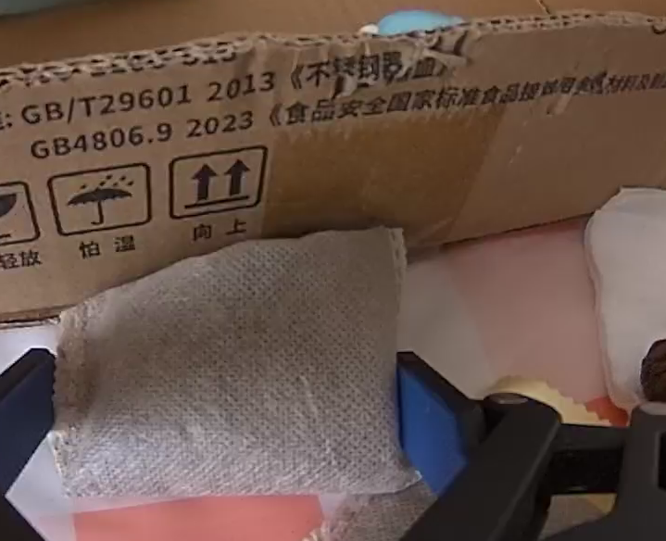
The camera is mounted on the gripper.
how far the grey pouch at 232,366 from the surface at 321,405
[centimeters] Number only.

2

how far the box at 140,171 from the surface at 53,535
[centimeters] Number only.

8

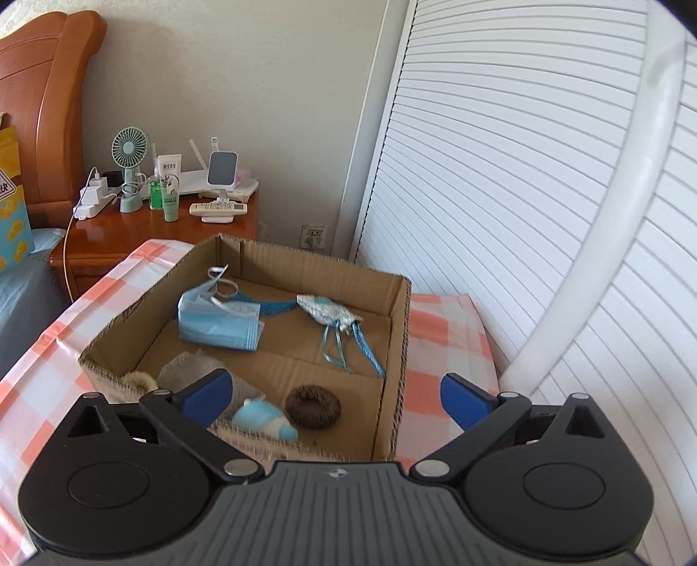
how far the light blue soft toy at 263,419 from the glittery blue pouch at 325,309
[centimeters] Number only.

17

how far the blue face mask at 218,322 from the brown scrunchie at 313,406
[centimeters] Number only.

12

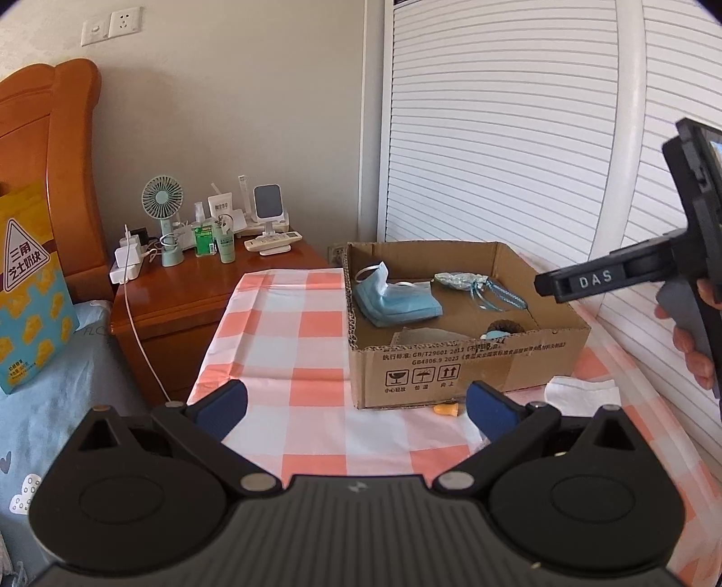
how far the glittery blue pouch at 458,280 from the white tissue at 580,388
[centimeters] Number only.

22

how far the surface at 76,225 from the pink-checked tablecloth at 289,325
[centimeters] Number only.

60

